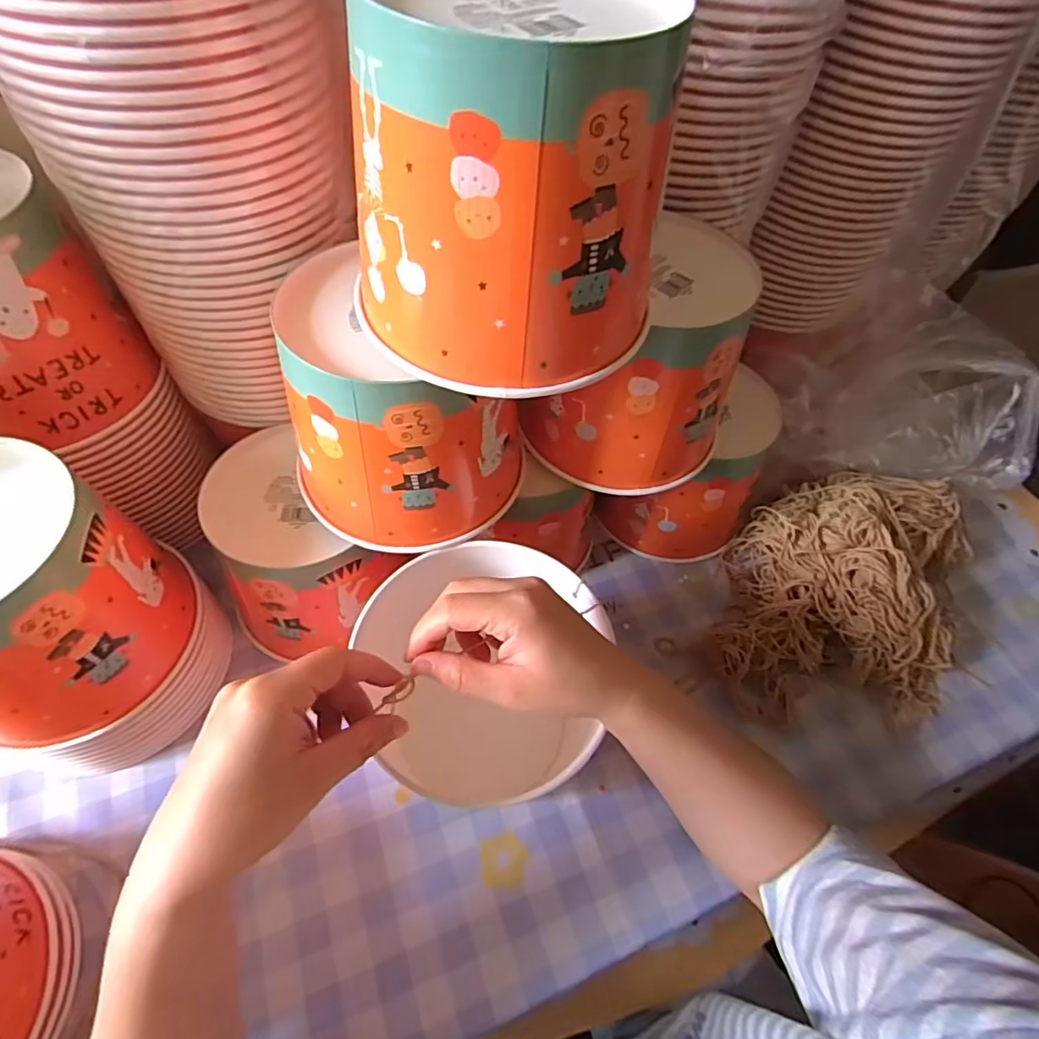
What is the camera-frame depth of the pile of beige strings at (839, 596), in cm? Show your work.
Edges: (707, 639), (955, 638)
True size parallel to the image plane ≈ 21.8 cm
Apparent size = √((955 - 707)² + (639 - 638)²) = 248 px
Focal length ≈ 570 px
Distance from the camera = focal length · true size / apparent size = 570 · 21.8 / 248 = 50.1 cm
